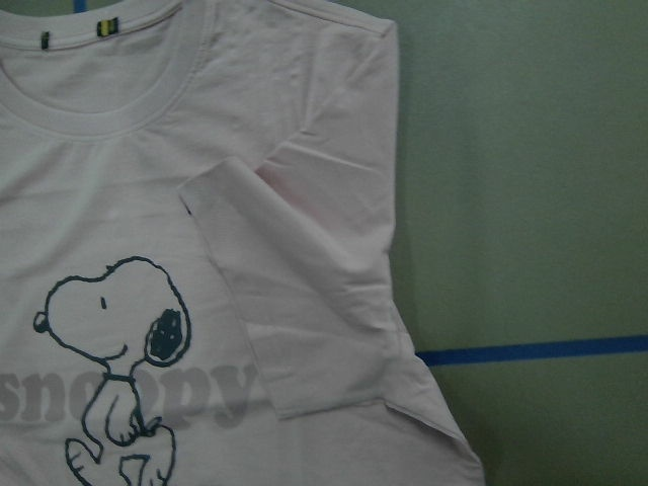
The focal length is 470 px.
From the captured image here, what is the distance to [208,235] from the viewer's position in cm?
32.1

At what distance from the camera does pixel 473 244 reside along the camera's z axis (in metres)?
0.293

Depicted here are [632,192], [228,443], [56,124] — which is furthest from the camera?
[56,124]

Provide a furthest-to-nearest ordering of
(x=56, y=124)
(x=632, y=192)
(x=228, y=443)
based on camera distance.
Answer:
(x=56, y=124), (x=228, y=443), (x=632, y=192)

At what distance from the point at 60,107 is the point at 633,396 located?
16.74 inches

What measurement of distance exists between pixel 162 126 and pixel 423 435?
270mm

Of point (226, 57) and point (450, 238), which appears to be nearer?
point (450, 238)

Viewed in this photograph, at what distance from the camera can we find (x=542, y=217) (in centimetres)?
28.6

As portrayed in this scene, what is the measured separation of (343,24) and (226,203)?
14.1 centimetres

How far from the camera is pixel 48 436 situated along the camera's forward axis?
0.339 metres

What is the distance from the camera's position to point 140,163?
1.082ft

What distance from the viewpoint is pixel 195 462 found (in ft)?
1.049

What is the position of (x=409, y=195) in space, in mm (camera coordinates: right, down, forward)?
(54, -29, 299)

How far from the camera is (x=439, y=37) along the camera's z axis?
0.296 m

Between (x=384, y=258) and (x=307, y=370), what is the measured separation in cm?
8.8

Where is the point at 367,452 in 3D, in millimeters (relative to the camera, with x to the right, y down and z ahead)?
(27, 135, 300)

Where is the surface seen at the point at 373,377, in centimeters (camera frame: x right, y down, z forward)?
(3.0, 8.5, 29.4)

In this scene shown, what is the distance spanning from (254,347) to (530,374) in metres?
0.175

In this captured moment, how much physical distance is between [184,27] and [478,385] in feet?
1.009

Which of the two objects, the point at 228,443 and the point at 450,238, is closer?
the point at 450,238

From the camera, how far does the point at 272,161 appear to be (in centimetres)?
31.4

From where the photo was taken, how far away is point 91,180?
0.336 m
